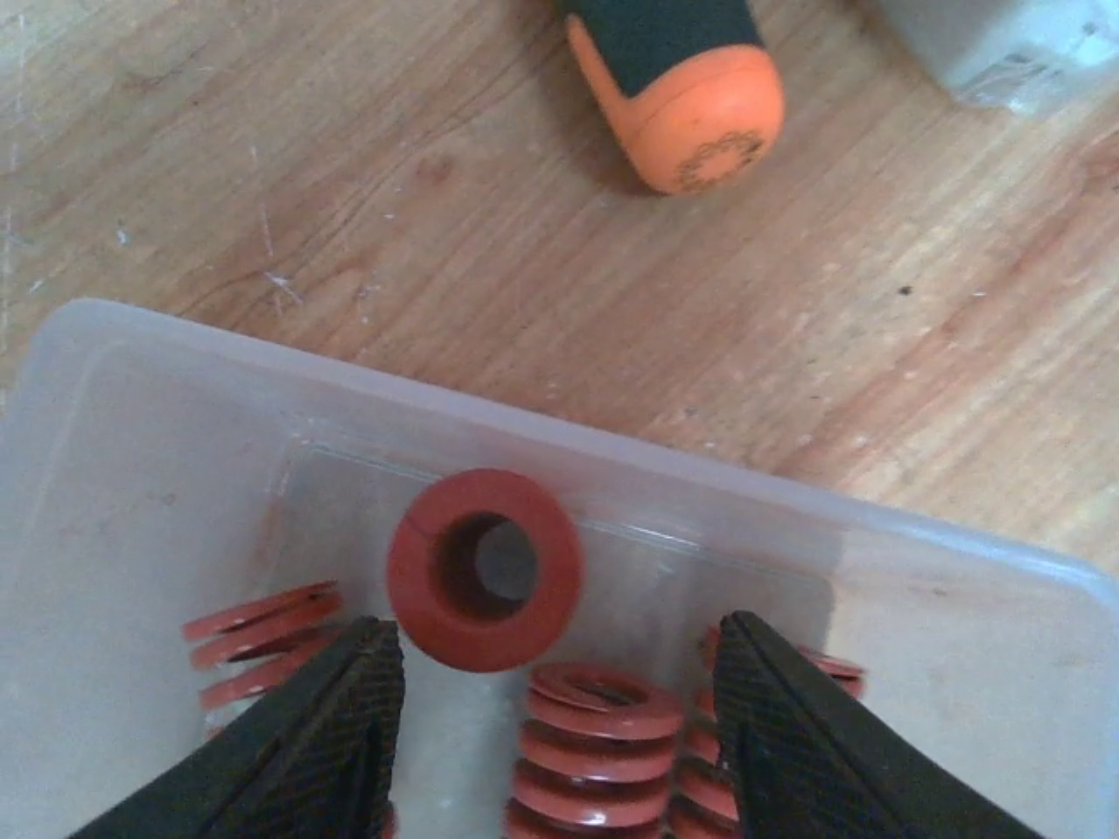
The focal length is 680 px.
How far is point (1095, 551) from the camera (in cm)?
14.8
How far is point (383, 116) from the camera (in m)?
0.171
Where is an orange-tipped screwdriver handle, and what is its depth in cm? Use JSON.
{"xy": [675, 79], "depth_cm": 13.0}
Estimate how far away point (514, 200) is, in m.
0.166
